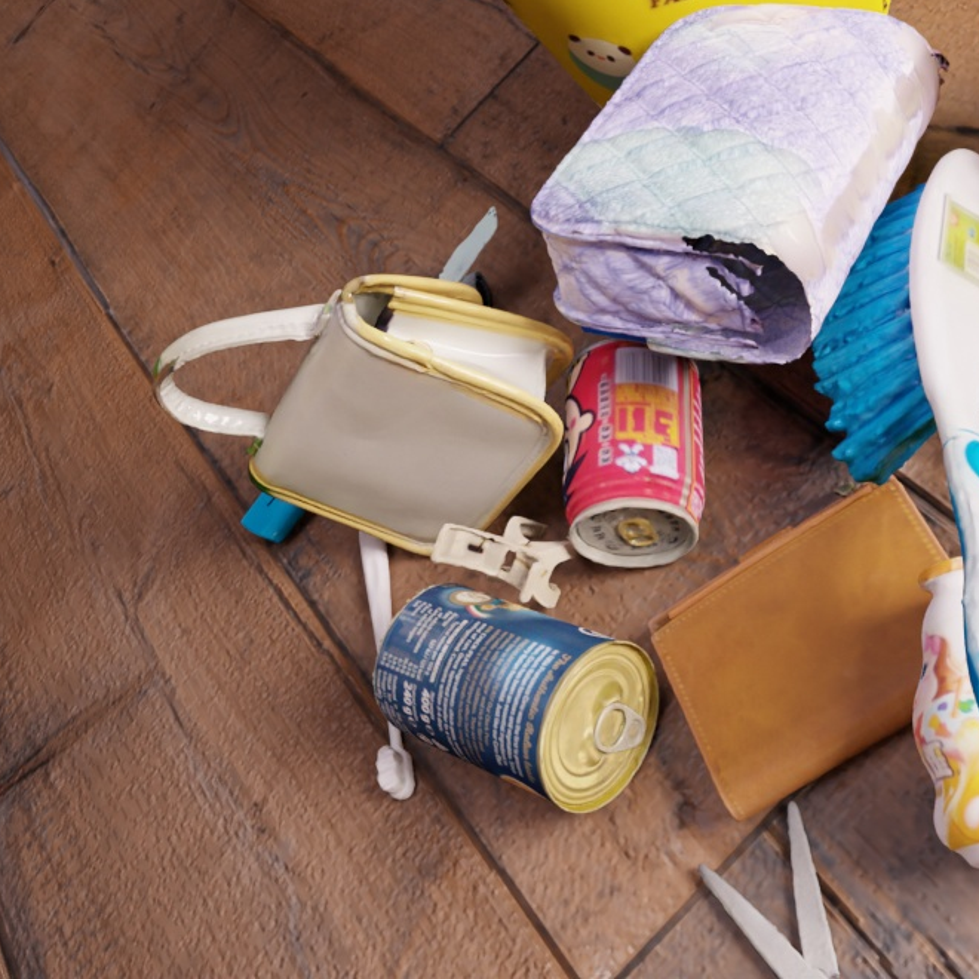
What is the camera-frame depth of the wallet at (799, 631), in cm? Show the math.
Opposite edges: (683, 714), (947, 555)
Actual size parallel to the image plane ≈ 13.1 cm
Size in pixels = √((947 - 683)² + (714 - 555)²) = 308 px
Focal length ≈ 1360 px
Depth = focal length · actual size / size in pixels = 1360 · 13.1 / 308 = 57.8 cm
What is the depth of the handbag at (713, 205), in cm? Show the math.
Opposite edges: (835, 7), (652, 348)
Actual size parallel to the image plane ≈ 17.4 cm
Size in pixels = √((835 - 652)² + (348 - 7)²) = 387 px
Depth = focal length · actual size / size in pixels = 1360 · 17.4 / 387 = 61.1 cm
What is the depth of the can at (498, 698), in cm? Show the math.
Opposite edges: (389, 624), (647, 750)
Actual size parallel to the image plane ≈ 12.9 cm
Size in pixels = √((647 - 389)² + (750 - 624)²) = 287 px
Depth = focal length · actual size / size in pixels = 1360 · 12.9 / 287 = 61.1 cm
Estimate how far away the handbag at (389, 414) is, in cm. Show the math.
Opposite edges: (156, 362), (569, 362)
Actual size parallel to the image plane ≈ 20.0 cm
Size in pixels = 569 - 156 = 413 px
Depth = focal length · actual size / size in pixels = 1360 · 20.0 / 413 = 65.9 cm
